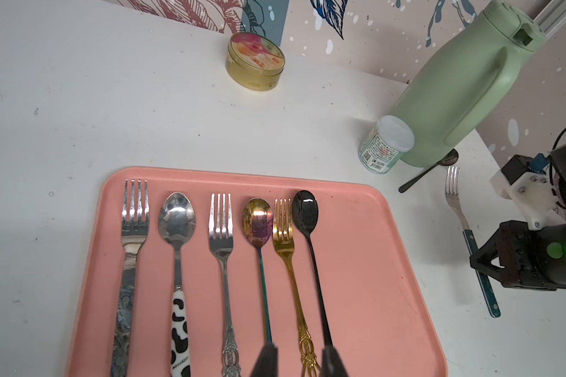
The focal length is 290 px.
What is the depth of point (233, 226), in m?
0.345
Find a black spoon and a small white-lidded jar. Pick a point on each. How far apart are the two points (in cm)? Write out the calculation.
Black spoon: pixel (305, 206), depth: about 37.4 cm
Small white-lidded jar: pixel (390, 139), depth: about 45.2 cm
Difference in the image plane: about 16.6 cm
Depth difference = 45.2 - 37.4 = 7.8 cm
Distance = sqrt(difference in the image plane^2 + depth difference^2) = sqrt(16.6^2 + 7.8^2) = 18.3 cm
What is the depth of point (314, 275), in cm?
35.1
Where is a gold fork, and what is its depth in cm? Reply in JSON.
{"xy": [283, 231], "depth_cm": 36.4}
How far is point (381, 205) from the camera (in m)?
0.457
